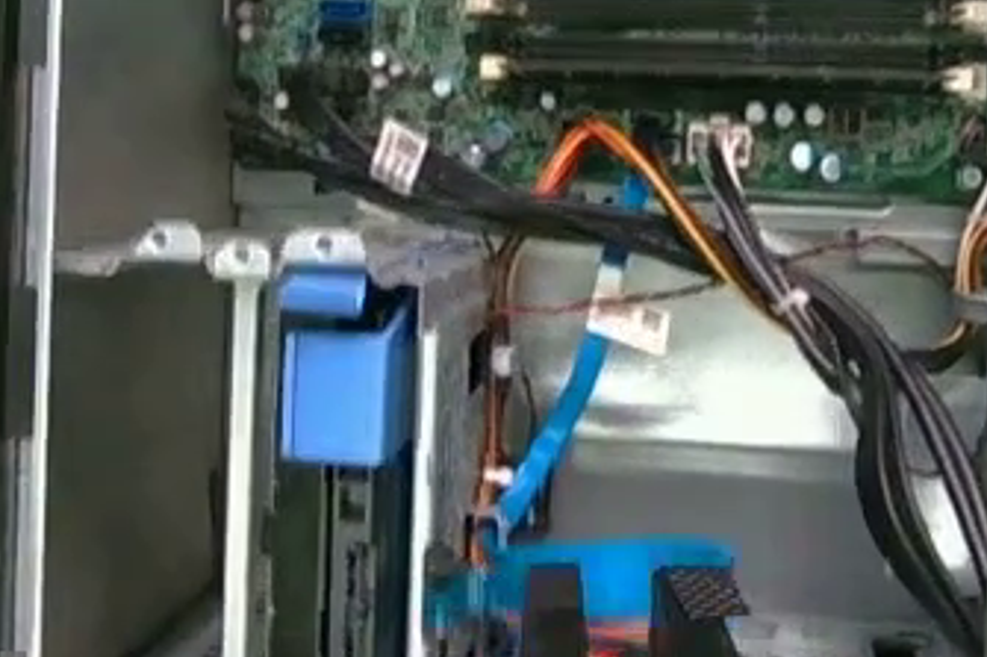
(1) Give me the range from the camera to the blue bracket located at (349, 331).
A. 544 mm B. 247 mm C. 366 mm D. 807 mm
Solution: B. 247 mm
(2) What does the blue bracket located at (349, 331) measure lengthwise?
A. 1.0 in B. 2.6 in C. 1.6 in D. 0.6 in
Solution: C. 1.6 in
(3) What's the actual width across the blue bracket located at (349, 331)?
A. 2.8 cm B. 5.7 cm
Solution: A. 2.8 cm
